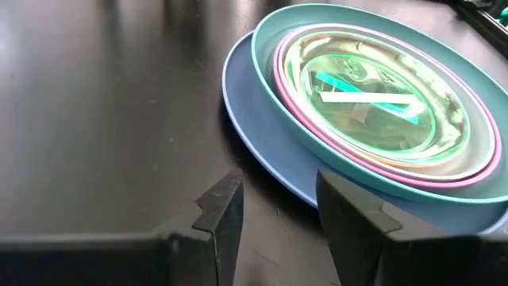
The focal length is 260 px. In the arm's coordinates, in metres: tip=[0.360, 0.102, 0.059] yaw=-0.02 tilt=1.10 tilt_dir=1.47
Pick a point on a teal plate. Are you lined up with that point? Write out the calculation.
Teal plate: at (274, 99)
Spot straight below the gripper: (253, 246)
Error right in the image ≈ 0.008 m
Error up in the image ≈ 0.094 m
Image right, in the arm's axes = (cos(yaw), sin(yaw)) = (cos(-0.02), sin(-0.02)) = (1.000, -0.020)
Image up, in the arm's axes = (-sin(yaw), cos(yaw)) = (0.020, 1.000)
Move = error right · image right + error up · image up = 0.008 · (1.000, -0.020) + 0.094 · (0.020, 1.000) = (0.010, 0.094) m
Goal = tip + move = (0.360, 0.102) + (0.010, 0.094) = (0.370, 0.196) m
Distance to move = √(0.010² + 0.094²) = 0.095 m
Lined up (within 0.02 m)? 0.095 ≥ 0.02, so no
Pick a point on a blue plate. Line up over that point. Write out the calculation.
Blue plate: at (263, 151)
Spot straight below the gripper: (253, 246)
Error right in the image ≈ 0.005 m
Error up in the image ≈ 0.066 m
Image right, in the arm's axes = (cos(yaw), sin(yaw)) = (cos(-0.02), sin(-0.02)) = (1.000, -0.020)
Image up, in the arm's axes = (-sin(yaw), cos(yaw)) = (0.020, 1.000)
Move = error right · image right + error up · image up = 0.005 · (1.000, -0.020) + 0.066 · (0.020, 1.000) = (0.006, 0.066) m
Goal = tip + move = (0.360, 0.102) + (0.006, 0.066) = (0.366, 0.168) m
Distance to move = √(0.006² + 0.066²) = 0.066 m
Lined up to begin with (within 0.02 m)? 0.066 ≥ 0.02, so no
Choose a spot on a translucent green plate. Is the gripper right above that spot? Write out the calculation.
Translucent green plate: at (374, 100)
Spot straight below the gripper: (253, 246)
Error right in the image ≈ 0.107 m
Error up in the image ≈ 0.129 m
Image right, in the arm's axes = (cos(yaw), sin(yaw)) = (cos(-0.02), sin(-0.02)) = (1.000, -0.020)
Image up, in the arm's axes = (-sin(yaw), cos(yaw)) = (0.020, 1.000)
Move = error right · image right + error up · image up = 0.107 · (1.000, -0.020) + 0.129 · (0.020, 1.000) = (0.110, 0.127) m
Goal = tip + move = (0.360, 0.102) + (0.110, 0.127) = (0.470, 0.229) m
Distance to move = √(0.110² + 0.127²) = 0.168 m
Lined up (within 0.02 m)? 0.168 ≥ 0.02, so no
